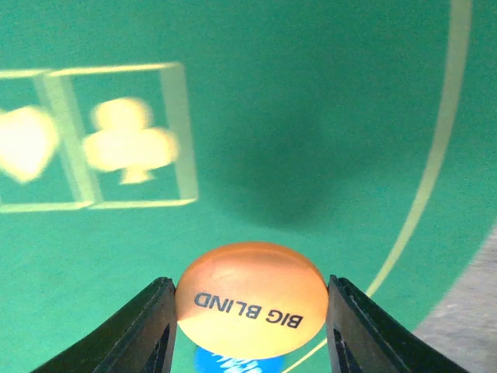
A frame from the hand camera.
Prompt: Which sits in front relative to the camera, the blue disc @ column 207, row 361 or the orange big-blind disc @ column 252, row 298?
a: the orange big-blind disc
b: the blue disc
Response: a

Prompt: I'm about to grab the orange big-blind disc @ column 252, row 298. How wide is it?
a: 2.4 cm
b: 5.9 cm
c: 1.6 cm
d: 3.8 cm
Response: d

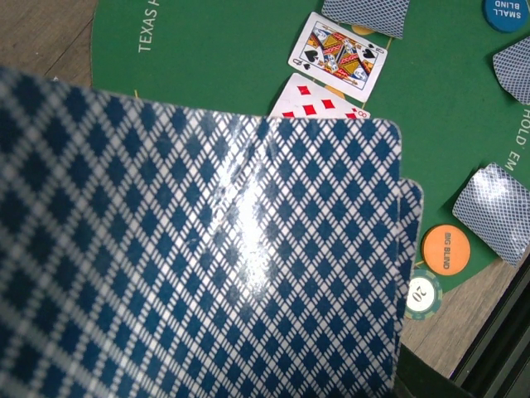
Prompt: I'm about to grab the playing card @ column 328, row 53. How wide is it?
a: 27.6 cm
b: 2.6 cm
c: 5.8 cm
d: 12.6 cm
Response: c

